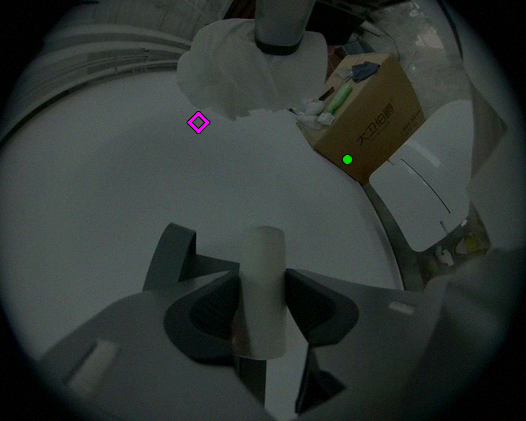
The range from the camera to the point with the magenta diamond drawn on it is 32.3 cm.
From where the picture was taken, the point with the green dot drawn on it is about 77.5 cm away.
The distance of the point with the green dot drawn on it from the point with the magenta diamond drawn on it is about 95.1 cm.
